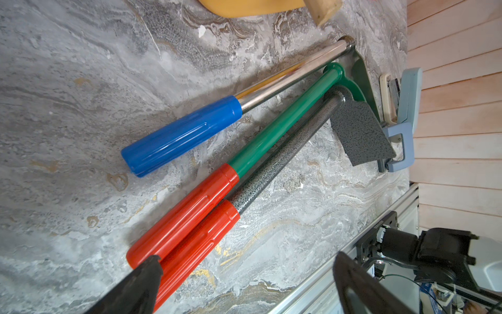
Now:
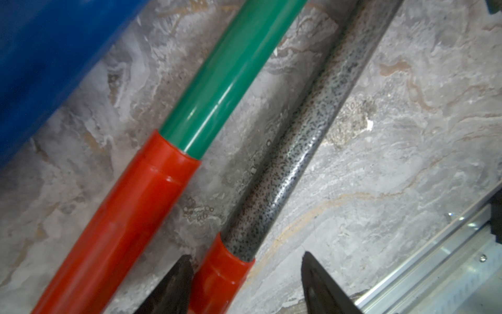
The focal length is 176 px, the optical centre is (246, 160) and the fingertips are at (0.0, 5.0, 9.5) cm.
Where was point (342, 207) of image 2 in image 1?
[287, 225]
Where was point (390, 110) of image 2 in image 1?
[310, 181]
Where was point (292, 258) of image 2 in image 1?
[259, 250]
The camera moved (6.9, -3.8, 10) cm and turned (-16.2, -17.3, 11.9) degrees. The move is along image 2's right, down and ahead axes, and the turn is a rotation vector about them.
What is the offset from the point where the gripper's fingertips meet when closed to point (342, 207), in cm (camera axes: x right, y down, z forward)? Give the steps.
Same point in image 1: (287, 225)
Lens distortion: small, but non-square pixels can throw off triangulation
Depth by eye ≈ 13.6 cm
Right of the camera ≈ 7.5 cm
Down from the camera ≈ 3.4 cm
Offset = (right, down, depth) − fingertips = (7.5, 3.4, 13.6) − (0.0, 5.0, 9.5) = (7.5, -1.6, 4.1) cm
Between the fingers? no
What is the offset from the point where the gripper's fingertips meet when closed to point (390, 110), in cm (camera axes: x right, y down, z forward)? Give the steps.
Same point in image 1: (310, 181)
Lens distortion: small
With the camera's turn undone = (310, 181) rotated by (16.2, 17.3, -11.9) degrees = (380, 107)
Shift in x = 380 − 390 = -10 px
Pixels from centre = 380 − 246 = 134 px
Depth = (focal length × move right − pixels from centre × move ahead) ÷ shift = (176 × 6.9 − 134 × 10) ÷ (-10) = (1214.4 − 1340) ÷ (-10) = -125.6 ÷ (-10) = 12.6 cm
Right of the camera ≈ 10.4 cm
Down from the camera ≈ -3.4 cm
Offset = (right, down, depth) − fingertips = (10.4, -3.4, 12.6) − (0.0, 5.0, 9.5) = (10.4, -8.4, 3.1) cm
Between the fingers? no
